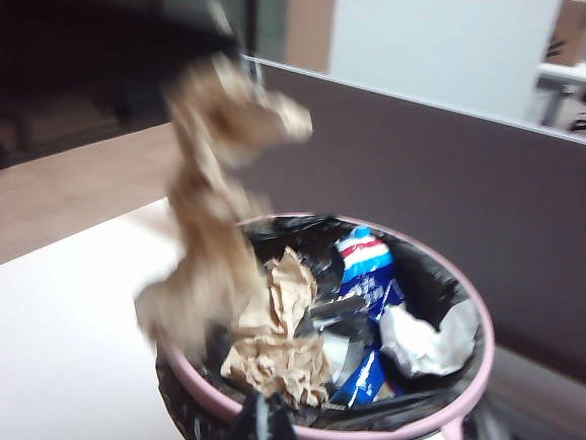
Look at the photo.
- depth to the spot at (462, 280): 0.395 meters
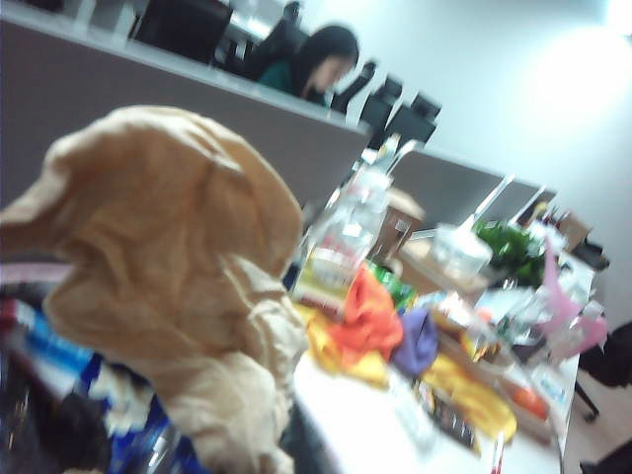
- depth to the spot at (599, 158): 3.707 meters
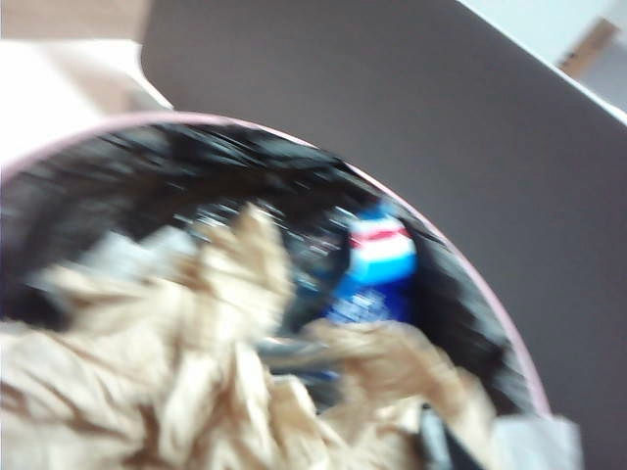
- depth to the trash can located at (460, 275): 0.243 meters
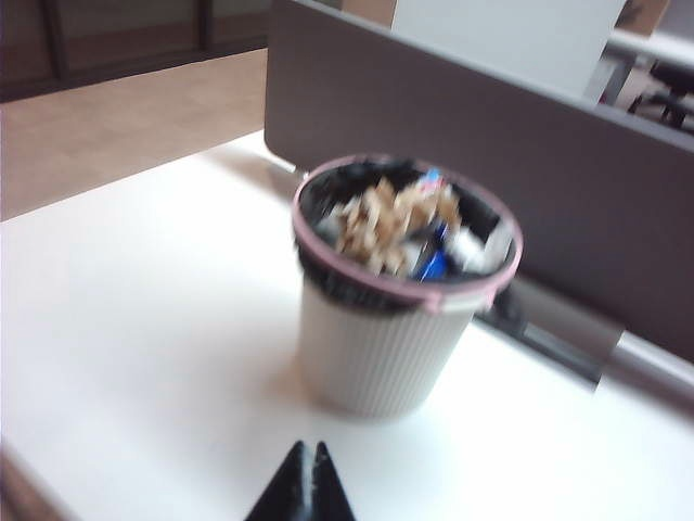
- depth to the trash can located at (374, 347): 0.507 meters
